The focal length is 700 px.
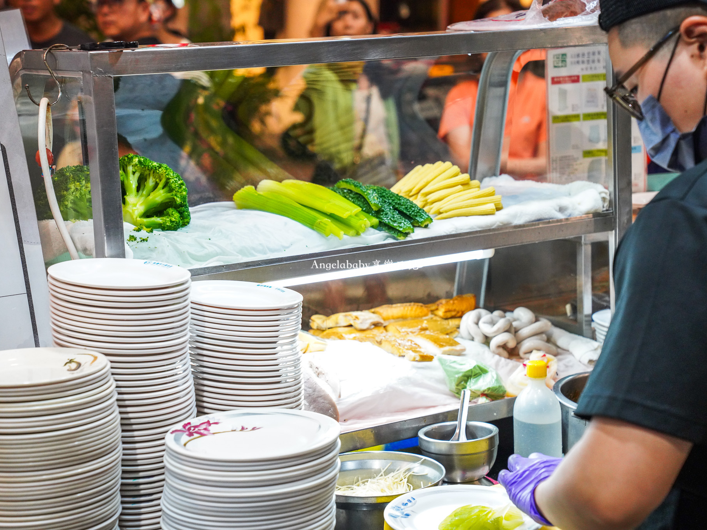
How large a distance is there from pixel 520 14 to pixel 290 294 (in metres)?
1.58

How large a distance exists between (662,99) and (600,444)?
626 millimetres

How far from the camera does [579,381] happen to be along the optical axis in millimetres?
2627

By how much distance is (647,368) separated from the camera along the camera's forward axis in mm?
1050

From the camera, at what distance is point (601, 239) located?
9.84 ft

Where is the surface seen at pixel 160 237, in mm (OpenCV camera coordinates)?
(-621, -87, 2242)

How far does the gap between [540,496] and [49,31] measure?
3927 mm

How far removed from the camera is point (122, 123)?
109 inches

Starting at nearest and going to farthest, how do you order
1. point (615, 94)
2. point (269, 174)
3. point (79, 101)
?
point (615, 94) → point (79, 101) → point (269, 174)

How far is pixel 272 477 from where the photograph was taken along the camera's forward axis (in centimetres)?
150

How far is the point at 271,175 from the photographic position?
3117 millimetres

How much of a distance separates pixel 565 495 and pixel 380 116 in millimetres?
2529

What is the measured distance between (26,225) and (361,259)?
3.55 ft

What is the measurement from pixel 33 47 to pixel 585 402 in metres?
4.05

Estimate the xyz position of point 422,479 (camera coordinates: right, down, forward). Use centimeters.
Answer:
(22, 68, 220)

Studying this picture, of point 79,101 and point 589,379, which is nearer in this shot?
point 589,379

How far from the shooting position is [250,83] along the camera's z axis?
3240mm

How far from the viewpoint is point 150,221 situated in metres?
2.33

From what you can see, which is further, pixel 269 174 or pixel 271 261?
pixel 269 174

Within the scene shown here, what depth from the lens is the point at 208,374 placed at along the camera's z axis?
73.1 inches

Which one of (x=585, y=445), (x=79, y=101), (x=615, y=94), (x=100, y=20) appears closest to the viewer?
(x=585, y=445)

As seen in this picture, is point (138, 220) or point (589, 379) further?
point (138, 220)

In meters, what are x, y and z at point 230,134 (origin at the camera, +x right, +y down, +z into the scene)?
(-0.55, -0.59, 3.13)
